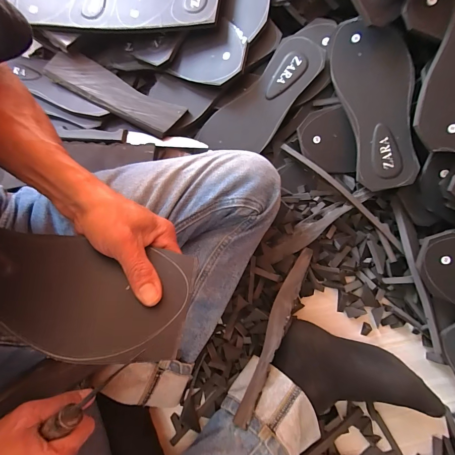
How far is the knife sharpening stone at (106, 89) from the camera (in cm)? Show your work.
Edge pixels: (50, 60), (174, 124)
Real span: about 23.9 cm
Apparent span = sqrt((174 - 50)^2 + (124 - 60)^2) = 140 px
Focal length: about 290 px
Depth = focal length * real span / apparent span = 290 * 23.9 / 140 = 49.5 cm
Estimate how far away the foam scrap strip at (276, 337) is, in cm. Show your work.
Edge pixels: (304, 248), (238, 427)
Real span: about 26.7 cm
Apparent span = sqrt((304 - 238)^2 + (427 - 248)^2) = 191 px
Depth = focal length * real span / apparent span = 290 * 26.7 / 191 = 40.5 cm
